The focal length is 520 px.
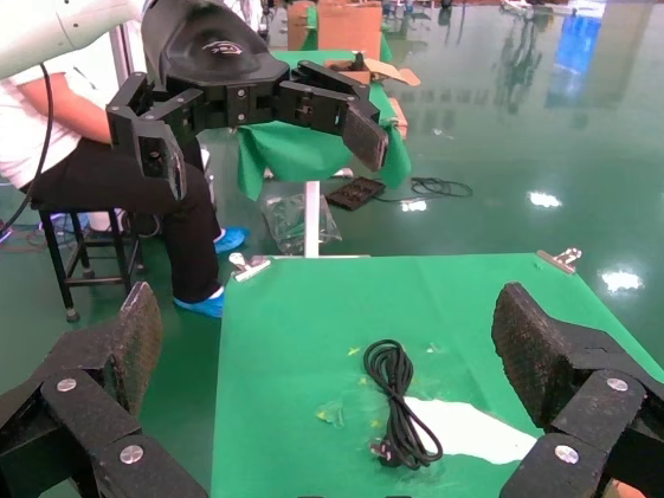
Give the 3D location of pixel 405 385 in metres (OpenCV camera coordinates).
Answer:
(0.090, 0.169, 0.644)

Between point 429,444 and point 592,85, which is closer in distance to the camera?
point 429,444

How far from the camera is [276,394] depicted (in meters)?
0.630

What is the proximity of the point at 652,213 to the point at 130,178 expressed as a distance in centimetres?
186.4

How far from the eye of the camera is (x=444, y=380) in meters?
0.664

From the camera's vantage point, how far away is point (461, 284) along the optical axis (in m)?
0.840

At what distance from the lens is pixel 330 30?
2185 millimetres

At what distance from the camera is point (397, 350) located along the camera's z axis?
68.6cm

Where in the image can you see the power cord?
(403,407)

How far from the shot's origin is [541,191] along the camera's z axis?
2.106m

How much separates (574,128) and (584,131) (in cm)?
5.2

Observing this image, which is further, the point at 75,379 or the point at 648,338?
the point at 648,338

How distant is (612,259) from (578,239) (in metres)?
0.131

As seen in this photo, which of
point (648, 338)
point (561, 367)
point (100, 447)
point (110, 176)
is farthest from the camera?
point (648, 338)

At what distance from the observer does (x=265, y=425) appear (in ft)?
1.936

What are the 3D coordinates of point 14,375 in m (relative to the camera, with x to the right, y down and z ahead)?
(-0.847, 0.338, 1.299)

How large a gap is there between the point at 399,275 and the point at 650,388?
29.79 inches

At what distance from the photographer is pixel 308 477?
53.7 centimetres
